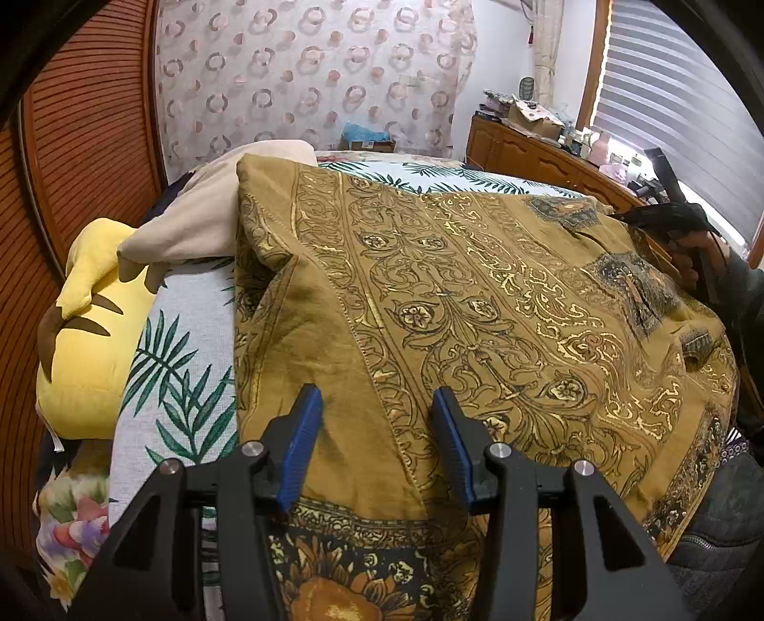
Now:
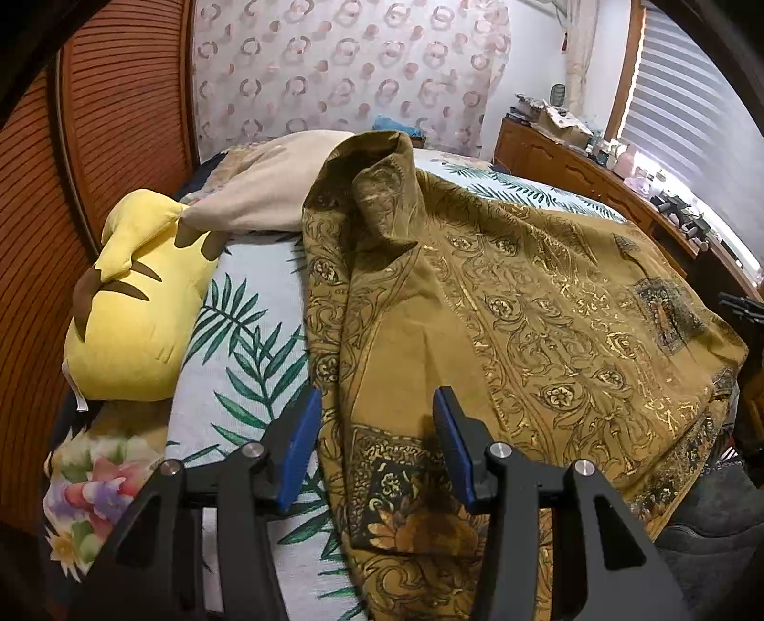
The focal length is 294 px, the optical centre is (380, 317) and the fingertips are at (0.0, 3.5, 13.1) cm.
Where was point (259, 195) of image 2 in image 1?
[193, 219]
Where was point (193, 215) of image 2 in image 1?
[129, 248]
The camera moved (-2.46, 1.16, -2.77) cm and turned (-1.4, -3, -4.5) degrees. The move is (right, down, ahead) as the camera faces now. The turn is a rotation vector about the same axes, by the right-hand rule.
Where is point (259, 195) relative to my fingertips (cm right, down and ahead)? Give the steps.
In image 1: (193, 219)
Lens distortion: too large to triangulate
Depth ≈ 20.6 cm
Right of the camera ≈ -9.7 cm
Down from the camera ≈ -9.8 cm
From the fingertips = (right, down, depth) − fingertips = (-9.7, -9.8, 20.6) − (0.0, 3.5, 13.1) = (-9.7, -13.3, 7.5) cm
Between the fingers? no
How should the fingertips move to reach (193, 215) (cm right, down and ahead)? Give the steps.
In image 1: (129, 248)
Lens distortion: too large to triangulate
Depth ≈ 19.2 cm
Right of the camera ≈ -15.1 cm
Down from the camera ≈ -8.2 cm
From the fingertips = (right, down, depth) − fingertips = (-15.1, -8.2, 19.2) − (0.0, 3.5, 13.1) = (-15.1, -11.7, 6.1) cm
Between the fingers? no
